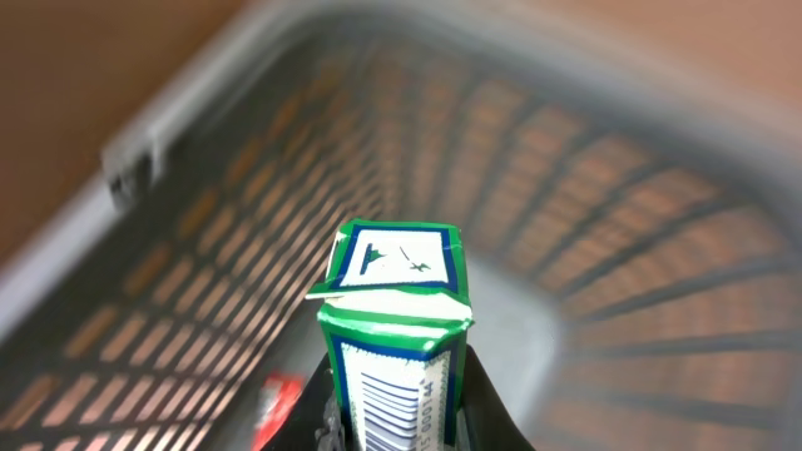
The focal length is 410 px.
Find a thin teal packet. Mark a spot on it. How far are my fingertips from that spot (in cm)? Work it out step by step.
Where the fingertips would meet: at (397, 370), depth ≈ 9.5 cm
Thin teal packet: at (394, 315), depth ≈ 6.2 cm
Ahead = object depth - fingertip depth = 6.2 - 9.5 = -3.3 cm
Right of the fingertips ≈ 0.0 cm
Down from the fingertips ≈ -2.0 cm
Straight-line distance = sqrt(ahead^2 + right^2 + down^2) = sqrt((-3.3)^2 + 0.0^2 + (-2.0)^2) = 3.9 cm
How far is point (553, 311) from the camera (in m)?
0.375
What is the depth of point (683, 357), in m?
0.228
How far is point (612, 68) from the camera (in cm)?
18.0
